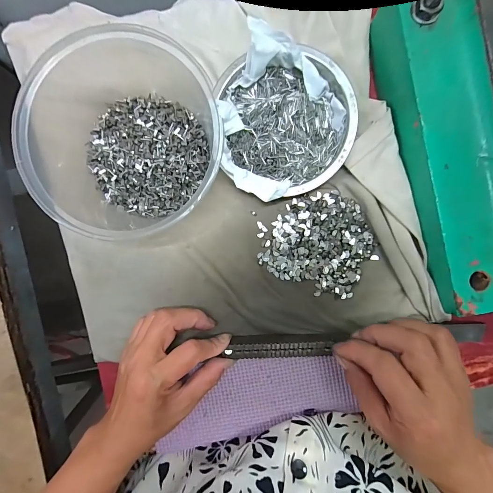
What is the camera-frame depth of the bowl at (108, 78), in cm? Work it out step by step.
Edge pixels: (116, 24), (116, 240)
Actual size across the line of sight ≈ 17.0 cm
Size in pixels = 240 - 24 = 216 px
Focal length ≈ 290 px
Depth = focal length × actual size / size in pixels = 290 × 17.0 / 216 = 22.8 cm
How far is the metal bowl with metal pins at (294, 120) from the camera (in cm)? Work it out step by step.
Edge pixels: (264, 21), (265, 202)
Actual size across the line of sight ≈ 15.3 cm
Size in pixels = √((265 - 264)² + (202 - 21)²) = 181 px
Depth = focal length × actual size / size in pixels = 290 × 15.3 / 181 = 24.5 cm
